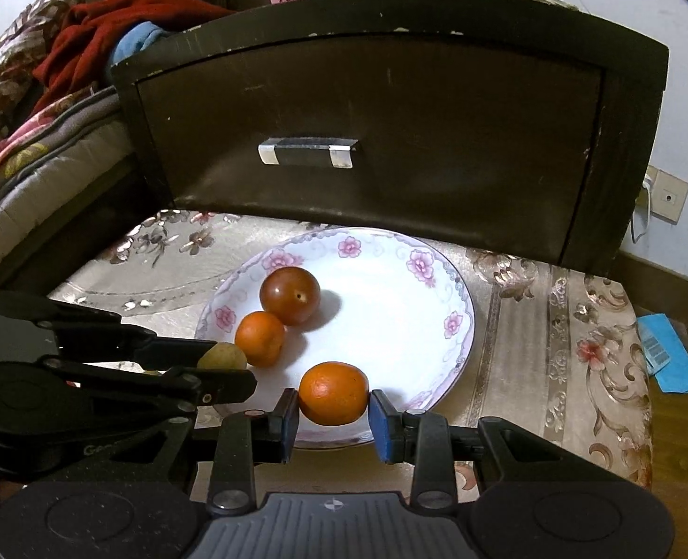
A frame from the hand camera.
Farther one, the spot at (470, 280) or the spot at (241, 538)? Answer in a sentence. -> The spot at (470, 280) is more distant.
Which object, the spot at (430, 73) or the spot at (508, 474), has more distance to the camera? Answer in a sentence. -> The spot at (430, 73) is the more distant one.
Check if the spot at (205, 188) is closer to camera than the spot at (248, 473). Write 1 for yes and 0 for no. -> 0
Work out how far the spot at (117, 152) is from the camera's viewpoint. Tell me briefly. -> Roughly 37.8 cm from the viewpoint.
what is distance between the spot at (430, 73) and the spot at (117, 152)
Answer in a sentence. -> It comes to 40.3 cm.
